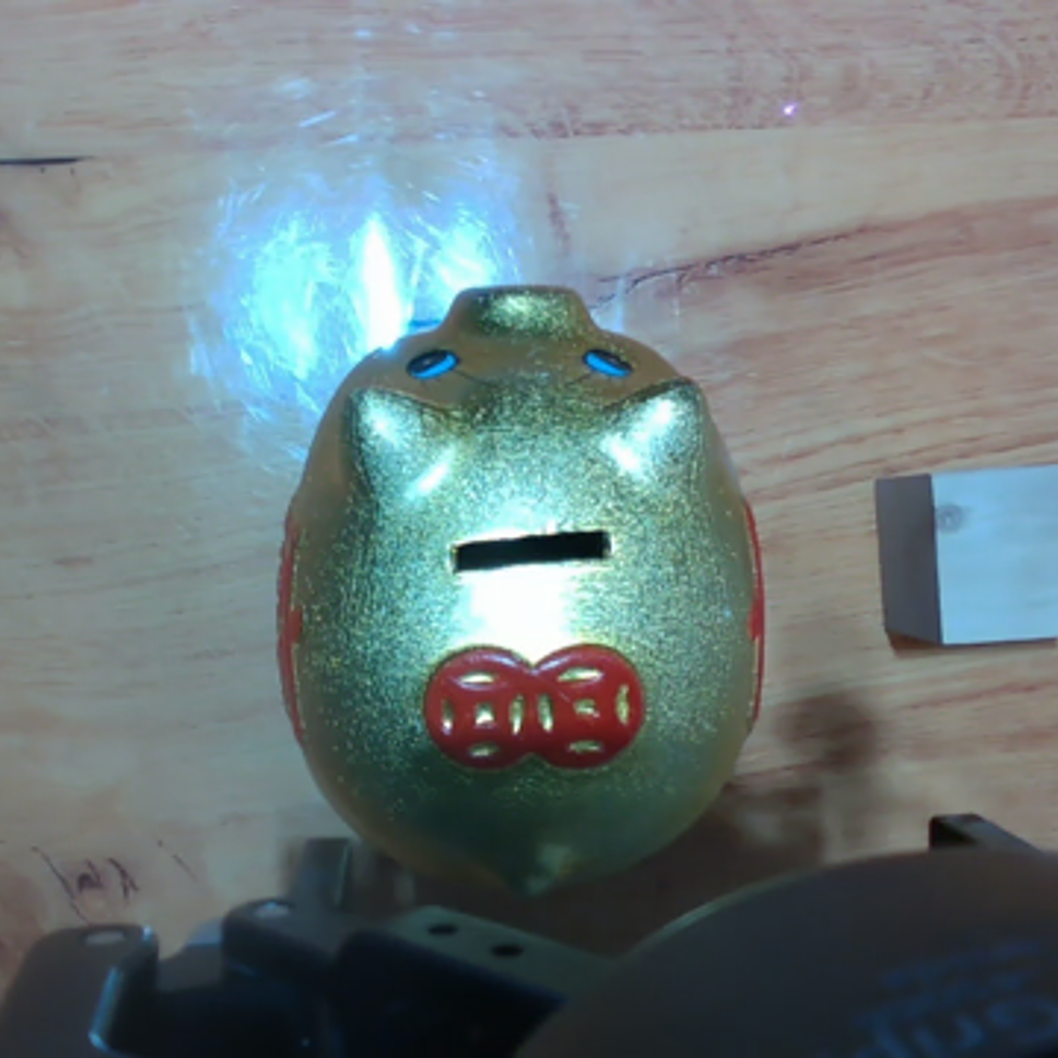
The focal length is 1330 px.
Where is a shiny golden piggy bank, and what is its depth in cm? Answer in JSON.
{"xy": [521, 571], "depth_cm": 30.7}
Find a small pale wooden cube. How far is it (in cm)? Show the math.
Position in the image: (1000, 553)
Edge pixels: (993, 471), (1005, 641)
Apparent span = sqrt((1005 - 993)^2 + (641 - 471)^2) = 170 px
True span ≈ 4.8 cm
Depth = focal length * true span / apparent span = 1330 * 4.8 / 170 = 37.6 cm
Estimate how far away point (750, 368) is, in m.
0.42
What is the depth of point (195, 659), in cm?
42.7
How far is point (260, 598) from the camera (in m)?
0.43
